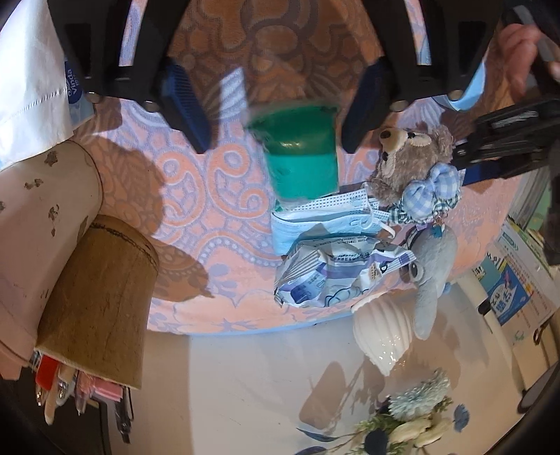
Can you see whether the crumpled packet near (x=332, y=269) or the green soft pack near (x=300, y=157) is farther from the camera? crumpled packet
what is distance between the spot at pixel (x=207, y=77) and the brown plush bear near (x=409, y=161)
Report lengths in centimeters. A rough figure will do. 13
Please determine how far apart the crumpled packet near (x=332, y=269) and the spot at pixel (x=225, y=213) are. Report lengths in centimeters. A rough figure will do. 8
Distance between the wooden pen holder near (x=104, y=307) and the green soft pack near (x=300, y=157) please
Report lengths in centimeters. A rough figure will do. 15
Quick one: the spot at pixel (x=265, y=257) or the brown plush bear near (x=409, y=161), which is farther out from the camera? spot at pixel (x=265, y=257)
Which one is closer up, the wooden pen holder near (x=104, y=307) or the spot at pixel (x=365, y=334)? wooden pen holder near (x=104, y=307)
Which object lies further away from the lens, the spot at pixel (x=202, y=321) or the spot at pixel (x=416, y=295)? spot at pixel (x=202, y=321)
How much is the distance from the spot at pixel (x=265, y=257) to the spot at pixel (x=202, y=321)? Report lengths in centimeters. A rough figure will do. 14
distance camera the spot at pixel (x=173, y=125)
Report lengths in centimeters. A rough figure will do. 8
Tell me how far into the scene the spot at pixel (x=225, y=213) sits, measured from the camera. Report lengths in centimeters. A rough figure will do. 15
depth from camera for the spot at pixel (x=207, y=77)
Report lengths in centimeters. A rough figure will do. 10
